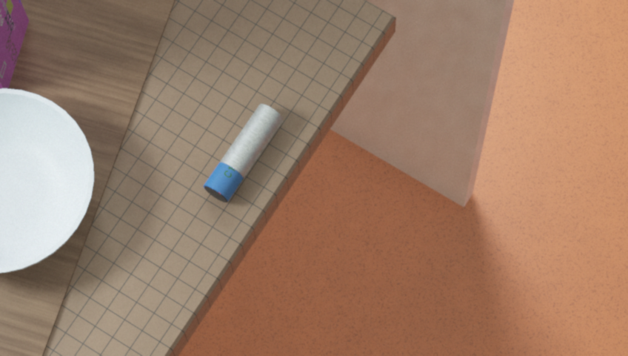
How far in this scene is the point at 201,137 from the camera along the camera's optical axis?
3.552 feet

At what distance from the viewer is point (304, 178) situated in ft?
6.430

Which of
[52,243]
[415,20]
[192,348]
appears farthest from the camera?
[192,348]

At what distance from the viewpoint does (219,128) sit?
108.5 cm

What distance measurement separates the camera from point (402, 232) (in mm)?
1936

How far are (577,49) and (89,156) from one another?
3.525 feet

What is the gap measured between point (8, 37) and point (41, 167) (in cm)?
8.5

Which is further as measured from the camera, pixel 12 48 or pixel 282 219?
pixel 282 219

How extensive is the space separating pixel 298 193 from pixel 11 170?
2.953 ft

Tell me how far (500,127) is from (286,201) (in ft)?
0.867

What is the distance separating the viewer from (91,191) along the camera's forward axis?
1.032 meters

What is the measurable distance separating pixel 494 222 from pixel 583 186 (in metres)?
0.112

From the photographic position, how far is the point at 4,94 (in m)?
1.056

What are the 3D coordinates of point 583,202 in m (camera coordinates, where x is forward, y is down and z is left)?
(1.943, 0.028, -0.310)

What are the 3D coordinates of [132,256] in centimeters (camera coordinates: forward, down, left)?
(105.8, 4.9, 11.4)

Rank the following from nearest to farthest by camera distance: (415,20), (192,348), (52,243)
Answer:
(52,243), (415,20), (192,348)

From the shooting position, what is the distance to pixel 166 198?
1.070 m

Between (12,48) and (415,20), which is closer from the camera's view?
(12,48)

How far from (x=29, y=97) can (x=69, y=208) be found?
2.87 inches

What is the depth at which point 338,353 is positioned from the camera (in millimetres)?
1892

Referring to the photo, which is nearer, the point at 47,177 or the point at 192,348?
the point at 47,177

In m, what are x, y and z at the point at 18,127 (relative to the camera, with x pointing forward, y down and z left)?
(1.072, -0.032, 0.187)

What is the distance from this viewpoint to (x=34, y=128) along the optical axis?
1070mm
